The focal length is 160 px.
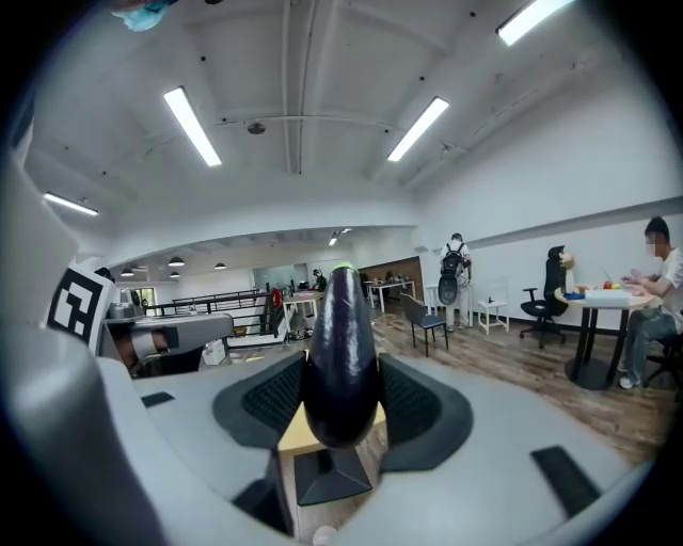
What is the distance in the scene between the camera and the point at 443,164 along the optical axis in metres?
2.778

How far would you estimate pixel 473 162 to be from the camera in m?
2.147

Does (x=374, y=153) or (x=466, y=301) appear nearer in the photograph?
(x=466, y=301)

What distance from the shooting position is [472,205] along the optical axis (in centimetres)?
245.2

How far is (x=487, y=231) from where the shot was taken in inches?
90.26

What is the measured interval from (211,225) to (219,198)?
23.61 inches

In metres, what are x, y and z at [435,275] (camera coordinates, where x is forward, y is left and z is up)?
(3.704, -2.297, -0.033)

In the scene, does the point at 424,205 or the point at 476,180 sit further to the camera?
the point at 424,205

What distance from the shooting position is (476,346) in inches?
68.00

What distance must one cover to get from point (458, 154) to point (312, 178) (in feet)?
10.159

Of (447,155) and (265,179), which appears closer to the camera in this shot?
(447,155)

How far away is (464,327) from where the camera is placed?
7.714 ft

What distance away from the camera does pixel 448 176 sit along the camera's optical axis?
276.1 centimetres

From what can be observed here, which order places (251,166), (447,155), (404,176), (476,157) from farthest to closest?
1. (404,176)
2. (251,166)
3. (447,155)
4. (476,157)

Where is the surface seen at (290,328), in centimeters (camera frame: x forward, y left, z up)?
(383.7, 134.4, -138.3)

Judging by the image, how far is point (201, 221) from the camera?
2.615 meters

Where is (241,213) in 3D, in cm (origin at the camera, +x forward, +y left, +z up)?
(284.7, 208.7, 123.8)

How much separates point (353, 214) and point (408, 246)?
2243 mm

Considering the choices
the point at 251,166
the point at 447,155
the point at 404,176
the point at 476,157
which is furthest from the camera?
the point at 404,176

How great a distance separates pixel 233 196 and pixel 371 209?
3.055 metres

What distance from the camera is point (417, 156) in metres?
2.706

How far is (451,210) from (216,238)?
4.917 meters

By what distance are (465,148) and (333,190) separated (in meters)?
2.822
